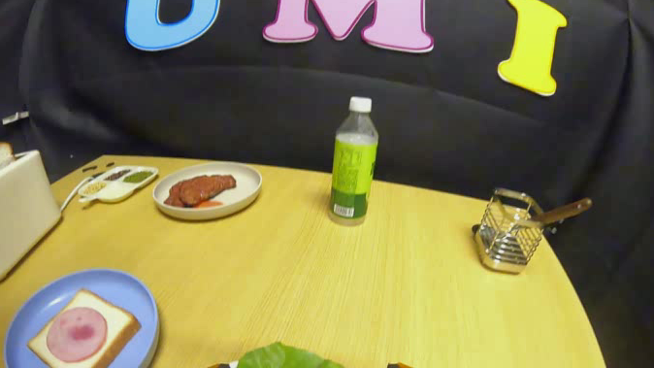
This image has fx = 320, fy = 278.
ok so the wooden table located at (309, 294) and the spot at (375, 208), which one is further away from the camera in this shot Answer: The spot at (375, 208).
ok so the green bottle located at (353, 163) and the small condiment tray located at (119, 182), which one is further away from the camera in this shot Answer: The small condiment tray.
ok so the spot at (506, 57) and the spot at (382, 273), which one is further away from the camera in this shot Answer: The spot at (506, 57).
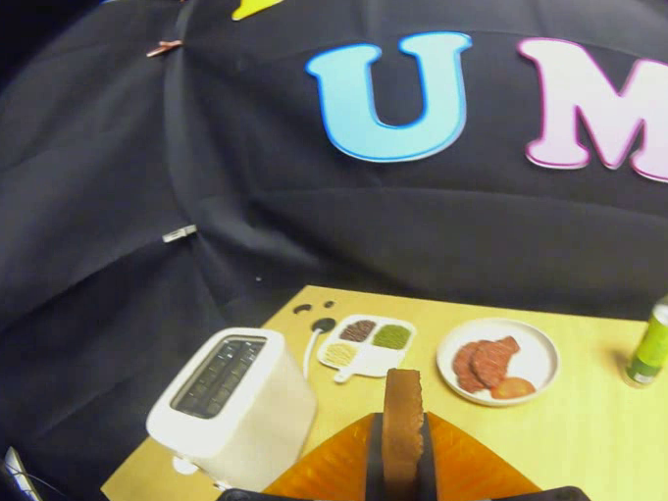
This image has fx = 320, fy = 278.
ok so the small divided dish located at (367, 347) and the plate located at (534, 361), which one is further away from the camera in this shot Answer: The small divided dish.
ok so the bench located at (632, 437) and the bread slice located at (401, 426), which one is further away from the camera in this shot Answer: The bench.
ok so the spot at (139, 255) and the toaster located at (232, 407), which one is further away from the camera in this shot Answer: The spot at (139, 255).
